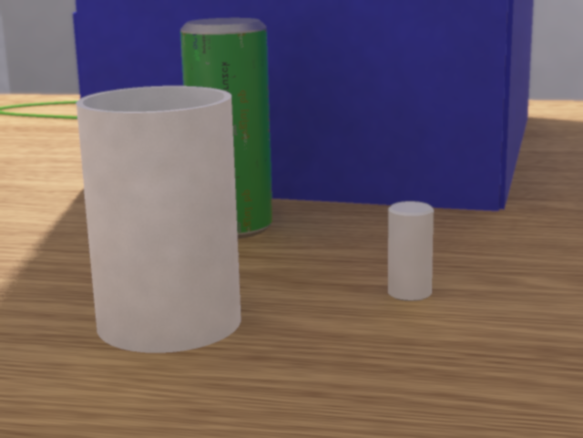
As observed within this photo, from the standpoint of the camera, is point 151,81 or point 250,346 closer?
point 250,346

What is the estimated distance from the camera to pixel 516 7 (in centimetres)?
63.6

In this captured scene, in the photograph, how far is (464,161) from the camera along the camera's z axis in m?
0.640

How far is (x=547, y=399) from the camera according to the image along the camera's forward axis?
1.273 ft

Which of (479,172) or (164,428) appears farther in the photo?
(479,172)

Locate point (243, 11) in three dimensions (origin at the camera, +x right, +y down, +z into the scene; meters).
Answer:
(-0.033, -0.144, 0.653)

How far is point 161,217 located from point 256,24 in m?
0.194

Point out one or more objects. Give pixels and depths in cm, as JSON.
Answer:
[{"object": "cylinder", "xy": [410, 251], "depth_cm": 48.3}]

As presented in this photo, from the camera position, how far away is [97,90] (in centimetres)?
70.2

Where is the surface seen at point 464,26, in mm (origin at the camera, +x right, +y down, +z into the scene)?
(113, -126, 614)

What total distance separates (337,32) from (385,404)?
323mm

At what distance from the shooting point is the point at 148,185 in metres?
0.416

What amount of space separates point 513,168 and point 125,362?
1.318ft

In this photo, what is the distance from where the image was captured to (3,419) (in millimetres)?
383

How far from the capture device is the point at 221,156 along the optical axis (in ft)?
1.417

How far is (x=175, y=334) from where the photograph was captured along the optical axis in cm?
43.8

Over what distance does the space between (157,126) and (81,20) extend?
1.030 ft
